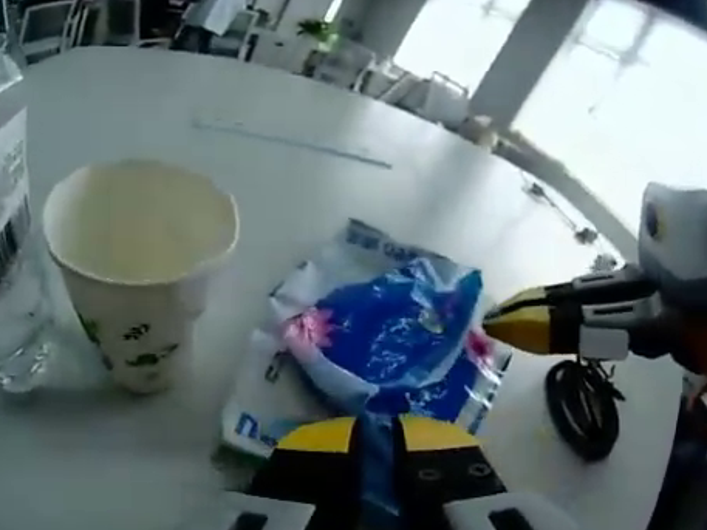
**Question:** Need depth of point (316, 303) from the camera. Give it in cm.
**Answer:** Somewhere near 18.7cm.

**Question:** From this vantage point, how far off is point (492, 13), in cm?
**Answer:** It's about 250.4cm away.

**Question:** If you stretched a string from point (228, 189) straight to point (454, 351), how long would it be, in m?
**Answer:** 0.220m

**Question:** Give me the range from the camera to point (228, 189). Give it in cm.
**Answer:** Roughly 26.4cm.

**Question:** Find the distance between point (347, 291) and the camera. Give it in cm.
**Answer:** Depth: 19.4cm.

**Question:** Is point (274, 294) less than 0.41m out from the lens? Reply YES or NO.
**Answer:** YES

